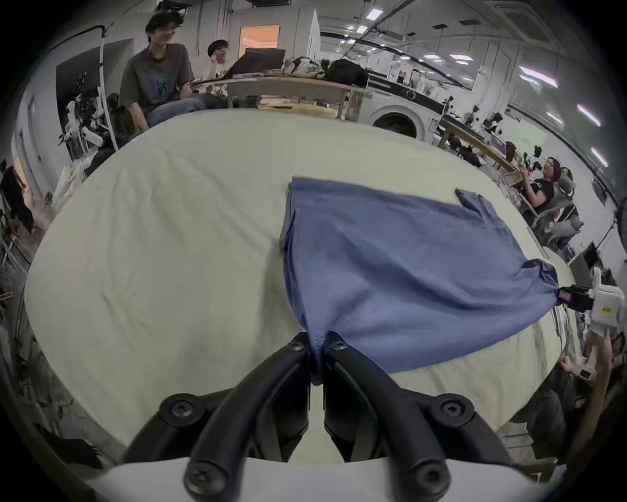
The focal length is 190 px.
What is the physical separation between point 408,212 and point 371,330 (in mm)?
212

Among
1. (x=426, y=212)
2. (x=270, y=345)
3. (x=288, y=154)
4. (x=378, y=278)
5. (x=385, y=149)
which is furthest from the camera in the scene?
(x=385, y=149)

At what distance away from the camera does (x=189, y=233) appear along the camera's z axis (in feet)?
0.69

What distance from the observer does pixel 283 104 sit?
1.34 m

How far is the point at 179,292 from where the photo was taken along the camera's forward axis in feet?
0.54

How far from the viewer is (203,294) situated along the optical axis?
16.8 centimetres

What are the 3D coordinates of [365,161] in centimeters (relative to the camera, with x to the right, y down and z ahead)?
(12.9, -22.5, 41.9)

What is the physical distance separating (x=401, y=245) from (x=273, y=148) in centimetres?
35.3

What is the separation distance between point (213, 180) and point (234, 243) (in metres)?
0.16

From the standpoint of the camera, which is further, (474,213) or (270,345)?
(474,213)

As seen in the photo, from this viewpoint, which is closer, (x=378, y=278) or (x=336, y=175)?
(x=378, y=278)

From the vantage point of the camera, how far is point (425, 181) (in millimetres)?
424

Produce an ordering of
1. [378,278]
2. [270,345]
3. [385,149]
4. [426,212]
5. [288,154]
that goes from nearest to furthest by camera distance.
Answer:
[270,345], [378,278], [426,212], [288,154], [385,149]

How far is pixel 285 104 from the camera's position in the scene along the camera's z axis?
133.7cm

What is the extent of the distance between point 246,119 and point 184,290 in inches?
27.47

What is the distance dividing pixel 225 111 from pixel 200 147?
54.1cm

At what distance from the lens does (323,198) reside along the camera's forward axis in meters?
0.27

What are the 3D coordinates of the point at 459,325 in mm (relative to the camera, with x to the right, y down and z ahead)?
(170, 86, 162)

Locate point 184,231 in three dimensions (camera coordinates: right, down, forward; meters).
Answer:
(-0.173, -0.027, 0.210)

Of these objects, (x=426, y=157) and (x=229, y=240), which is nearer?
(x=229, y=240)

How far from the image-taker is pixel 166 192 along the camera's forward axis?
0.821ft

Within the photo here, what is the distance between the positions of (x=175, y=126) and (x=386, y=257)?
86.9 centimetres

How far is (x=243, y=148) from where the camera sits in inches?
14.69
